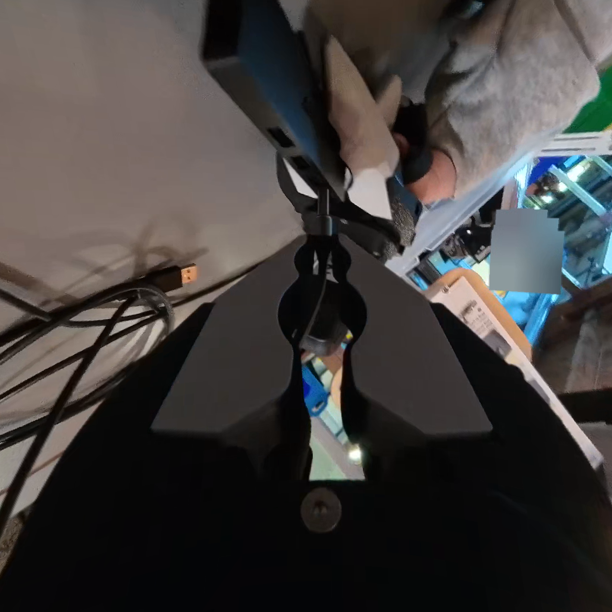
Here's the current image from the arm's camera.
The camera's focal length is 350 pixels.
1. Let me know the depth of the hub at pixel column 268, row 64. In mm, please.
88 mm.
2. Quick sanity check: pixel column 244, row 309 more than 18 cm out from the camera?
No
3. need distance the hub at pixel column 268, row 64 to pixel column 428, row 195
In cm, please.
About 15.9 cm, straight-line.
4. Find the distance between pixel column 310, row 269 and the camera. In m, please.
Pixel column 310, row 269 sits about 0.129 m away.
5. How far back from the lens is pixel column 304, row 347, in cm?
That's 23.4 cm.
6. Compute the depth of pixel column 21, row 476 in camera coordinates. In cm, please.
Around 19.1 cm.
